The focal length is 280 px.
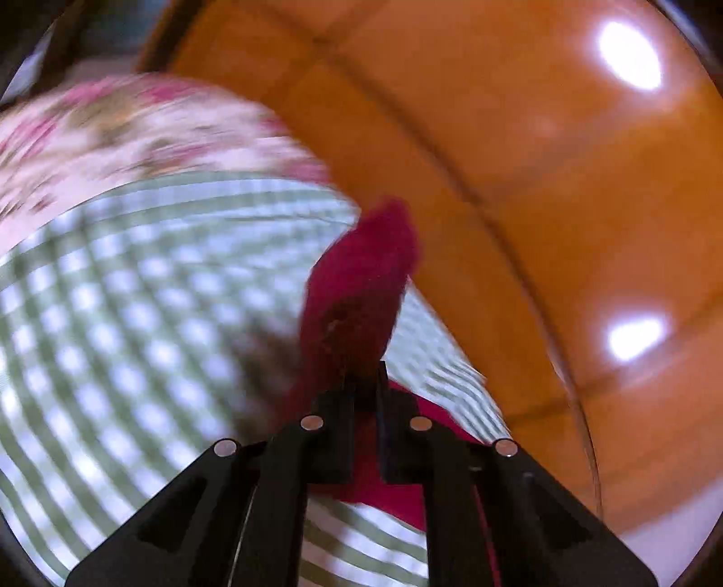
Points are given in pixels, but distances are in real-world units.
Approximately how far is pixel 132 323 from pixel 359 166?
0.381 m

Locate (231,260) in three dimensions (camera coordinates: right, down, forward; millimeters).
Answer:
(-103, -35, 207)

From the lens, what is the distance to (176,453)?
4.66 inches

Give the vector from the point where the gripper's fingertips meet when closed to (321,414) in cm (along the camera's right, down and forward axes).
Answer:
(-1.2, 0.0, -4.7)

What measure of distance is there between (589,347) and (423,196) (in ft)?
1.229

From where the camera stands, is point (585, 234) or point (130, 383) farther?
point (585, 234)

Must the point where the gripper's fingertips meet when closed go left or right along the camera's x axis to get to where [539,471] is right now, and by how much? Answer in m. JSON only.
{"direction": "right", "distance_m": 0.046}

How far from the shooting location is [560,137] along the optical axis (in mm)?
254

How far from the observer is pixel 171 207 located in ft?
0.584

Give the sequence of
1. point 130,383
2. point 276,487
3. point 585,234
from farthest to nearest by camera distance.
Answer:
1. point 585,234
2. point 130,383
3. point 276,487

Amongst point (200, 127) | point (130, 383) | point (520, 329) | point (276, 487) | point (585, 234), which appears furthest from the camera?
point (520, 329)

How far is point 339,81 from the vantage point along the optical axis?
1.139 ft

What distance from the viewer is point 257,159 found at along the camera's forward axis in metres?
0.287

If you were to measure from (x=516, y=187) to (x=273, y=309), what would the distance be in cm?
34.7

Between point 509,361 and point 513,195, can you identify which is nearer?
point 513,195

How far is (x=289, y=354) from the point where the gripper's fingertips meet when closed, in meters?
0.098

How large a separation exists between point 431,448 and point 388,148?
0.410m

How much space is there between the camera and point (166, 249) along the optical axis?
16.5cm

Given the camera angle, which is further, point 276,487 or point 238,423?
point 238,423

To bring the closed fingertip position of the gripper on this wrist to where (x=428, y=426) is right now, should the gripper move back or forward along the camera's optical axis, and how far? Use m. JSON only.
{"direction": "back", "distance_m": 0.057}

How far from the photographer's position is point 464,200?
1.183 ft

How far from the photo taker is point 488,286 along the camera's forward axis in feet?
1.303

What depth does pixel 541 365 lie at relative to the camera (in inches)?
15.81

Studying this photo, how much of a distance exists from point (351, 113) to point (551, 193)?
1.058 ft

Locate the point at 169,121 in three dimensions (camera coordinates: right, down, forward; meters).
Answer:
(-0.204, -0.196, 0.198)

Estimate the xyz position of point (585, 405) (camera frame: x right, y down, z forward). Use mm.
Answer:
(437, 197, 381)

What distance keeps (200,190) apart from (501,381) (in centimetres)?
52.5
